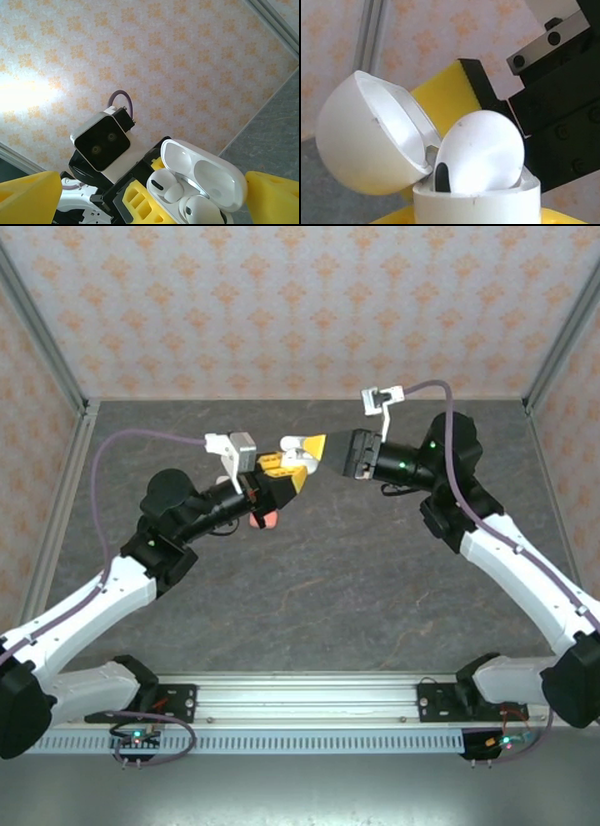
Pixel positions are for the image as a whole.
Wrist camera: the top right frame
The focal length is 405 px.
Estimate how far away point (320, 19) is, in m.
0.738
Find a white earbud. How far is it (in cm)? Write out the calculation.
Location: (479, 152)
Endpoints: (439, 152), (523, 152)
Apparent size = 523 - 439 = 84 px
Physical size ≈ 1.4 cm
Distance from the camera = focal length · physical size / apparent size = 405 · 1.4 / 84 = 6.8 cm
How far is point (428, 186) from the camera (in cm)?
6.5
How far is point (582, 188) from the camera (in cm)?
73.2
